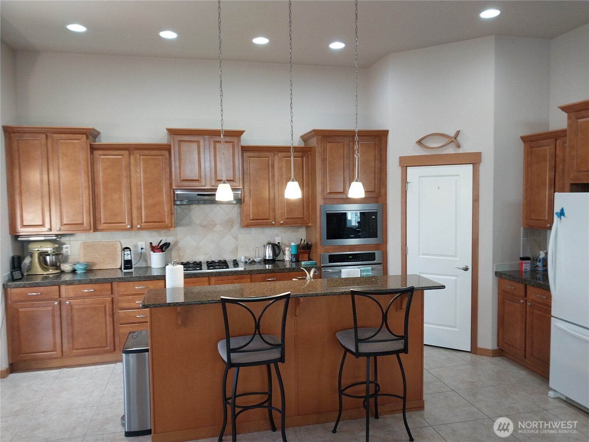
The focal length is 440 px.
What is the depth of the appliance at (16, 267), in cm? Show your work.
Edge pixels: (14, 255), (17, 280)
True span ≈ 25.4 cm
Apparent span = √((17 − 14)² + (280 − 255)²) = 25 px
Depth = focal length × true span / apparent span = 440 × 25.4 / 25 = 447.0 cm
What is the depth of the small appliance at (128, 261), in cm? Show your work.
Edge pixels: (127, 246), (127, 271)
True span ≈ 27.9 cm
Apparent span = 271 − 246 = 25 px
Depth = focal length × true span / apparent span = 440 × 27.9 / 25 = 491.0 cm
